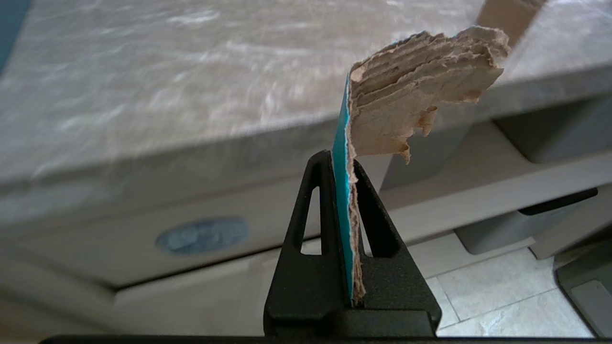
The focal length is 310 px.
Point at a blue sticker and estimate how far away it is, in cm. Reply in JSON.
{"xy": [207, 235], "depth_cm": 37.8}
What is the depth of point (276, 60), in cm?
23.2
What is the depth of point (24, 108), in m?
0.199
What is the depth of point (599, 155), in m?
0.714
